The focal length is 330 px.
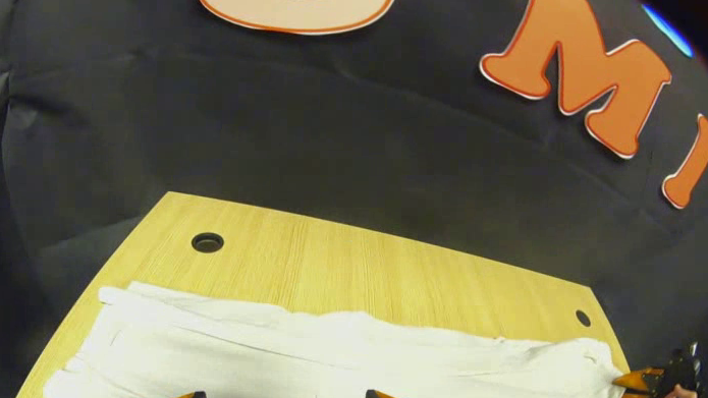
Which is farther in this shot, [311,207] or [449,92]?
[311,207]

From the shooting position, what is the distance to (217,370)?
11.49 inches

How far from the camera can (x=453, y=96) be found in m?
0.45

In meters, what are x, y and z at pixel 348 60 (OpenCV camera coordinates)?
(0.003, -0.223, 0.425)

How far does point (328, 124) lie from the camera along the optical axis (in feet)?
1.63

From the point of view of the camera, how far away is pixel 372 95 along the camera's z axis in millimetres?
459

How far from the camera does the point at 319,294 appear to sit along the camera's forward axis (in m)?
0.46

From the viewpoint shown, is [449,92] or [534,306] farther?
[534,306]

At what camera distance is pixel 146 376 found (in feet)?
0.82

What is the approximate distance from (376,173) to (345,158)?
0.06 meters

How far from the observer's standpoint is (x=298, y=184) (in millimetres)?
576

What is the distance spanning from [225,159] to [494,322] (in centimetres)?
57.6

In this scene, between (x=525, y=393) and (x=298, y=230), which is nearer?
(x=525, y=393)

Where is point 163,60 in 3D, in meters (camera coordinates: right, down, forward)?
(-0.271, -0.269, 0.409)

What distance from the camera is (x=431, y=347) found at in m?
0.41

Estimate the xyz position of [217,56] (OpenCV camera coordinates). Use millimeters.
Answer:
(-182, -254, 417)

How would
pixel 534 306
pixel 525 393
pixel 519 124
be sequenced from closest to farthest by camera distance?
1. pixel 525 393
2. pixel 519 124
3. pixel 534 306

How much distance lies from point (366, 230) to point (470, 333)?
30.1 cm

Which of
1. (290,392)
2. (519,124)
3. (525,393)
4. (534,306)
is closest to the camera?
(290,392)

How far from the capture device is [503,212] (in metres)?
0.58

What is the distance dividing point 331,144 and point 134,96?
0.34 m

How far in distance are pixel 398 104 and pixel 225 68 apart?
0.26 m

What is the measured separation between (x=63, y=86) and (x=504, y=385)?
890 millimetres
